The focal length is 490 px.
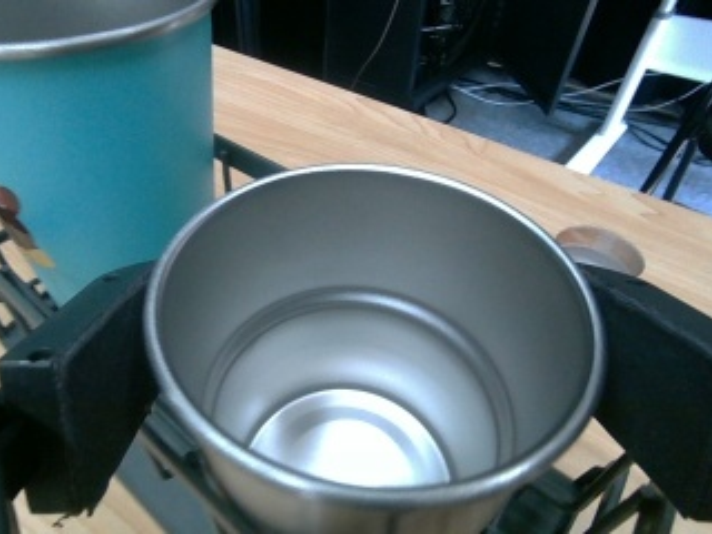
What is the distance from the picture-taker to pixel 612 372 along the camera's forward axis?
8.0cm

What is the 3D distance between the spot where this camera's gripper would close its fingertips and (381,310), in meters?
0.012

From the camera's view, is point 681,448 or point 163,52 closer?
point 681,448

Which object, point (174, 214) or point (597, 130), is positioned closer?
point (174, 214)

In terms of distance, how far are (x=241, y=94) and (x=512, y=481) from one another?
0.441m

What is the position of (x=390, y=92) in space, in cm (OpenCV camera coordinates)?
(10.9, -56.8, 158.8)

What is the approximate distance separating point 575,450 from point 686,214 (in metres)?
0.215

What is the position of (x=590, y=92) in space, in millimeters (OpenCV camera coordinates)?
(817, -612, 1762)

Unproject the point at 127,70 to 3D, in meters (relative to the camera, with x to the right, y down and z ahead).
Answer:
(-0.050, -0.043, 0.102)

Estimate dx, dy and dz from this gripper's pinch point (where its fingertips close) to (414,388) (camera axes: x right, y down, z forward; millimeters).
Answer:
(16, 25, 13)

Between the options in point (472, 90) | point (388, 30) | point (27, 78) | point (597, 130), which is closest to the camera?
point (27, 78)

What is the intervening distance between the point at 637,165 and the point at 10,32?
68.30 inches

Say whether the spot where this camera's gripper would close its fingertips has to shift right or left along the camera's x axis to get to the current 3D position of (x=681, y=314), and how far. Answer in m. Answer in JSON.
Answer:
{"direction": "right", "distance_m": 0.048}

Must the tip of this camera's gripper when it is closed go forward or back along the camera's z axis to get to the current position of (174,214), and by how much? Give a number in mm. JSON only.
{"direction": "forward", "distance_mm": 29}

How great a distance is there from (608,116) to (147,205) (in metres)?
1.791

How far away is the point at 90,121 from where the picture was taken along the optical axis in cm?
10.4

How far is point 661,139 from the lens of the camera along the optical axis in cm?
169.0

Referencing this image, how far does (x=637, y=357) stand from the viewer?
0.247 ft

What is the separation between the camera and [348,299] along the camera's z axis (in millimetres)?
121

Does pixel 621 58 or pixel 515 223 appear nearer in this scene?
pixel 515 223

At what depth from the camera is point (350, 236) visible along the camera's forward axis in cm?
11.1

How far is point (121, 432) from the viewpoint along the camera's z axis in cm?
7.2

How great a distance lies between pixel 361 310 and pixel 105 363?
67 millimetres

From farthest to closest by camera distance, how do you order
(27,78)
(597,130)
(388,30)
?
(597,130)
(388,30)
(27,78)

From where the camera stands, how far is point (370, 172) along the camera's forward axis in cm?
10.2

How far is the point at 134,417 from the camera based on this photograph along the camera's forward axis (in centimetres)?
7.6

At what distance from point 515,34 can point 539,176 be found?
5.418 ft
